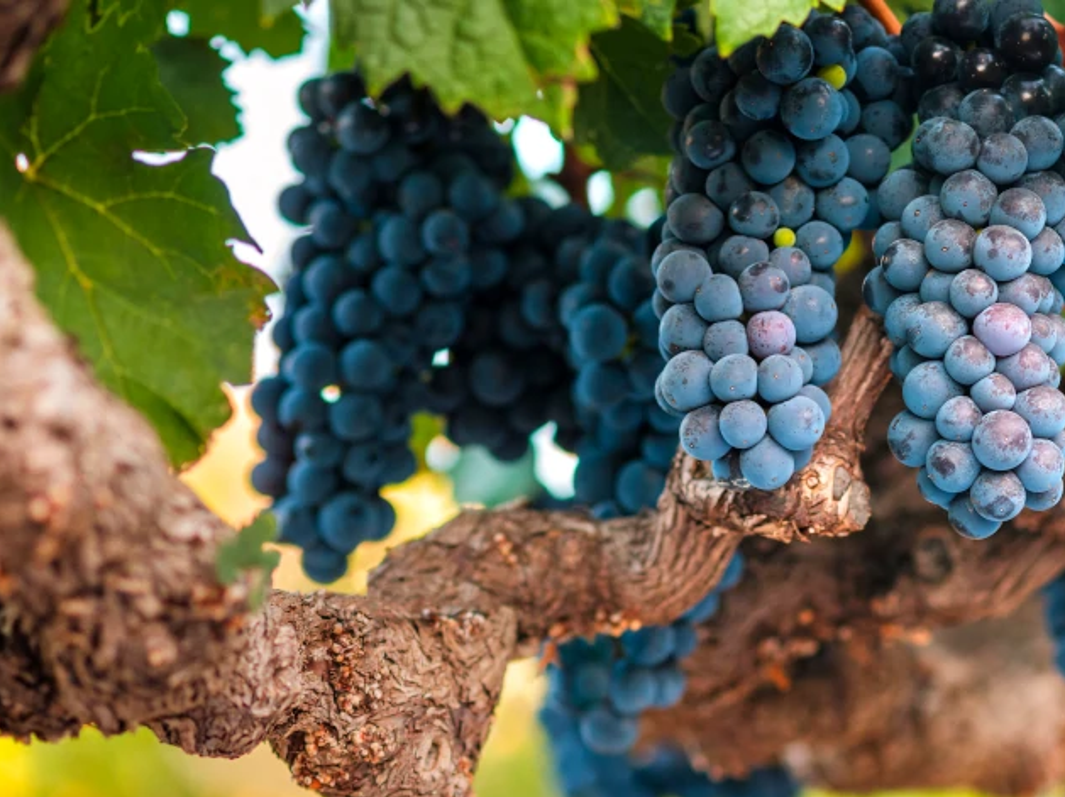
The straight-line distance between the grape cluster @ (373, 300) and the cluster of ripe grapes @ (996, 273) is 27.6cm.
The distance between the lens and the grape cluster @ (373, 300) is 78.6cm.
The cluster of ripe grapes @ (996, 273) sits 61.2cm from the camera.
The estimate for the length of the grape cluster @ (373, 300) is 19.6cm.
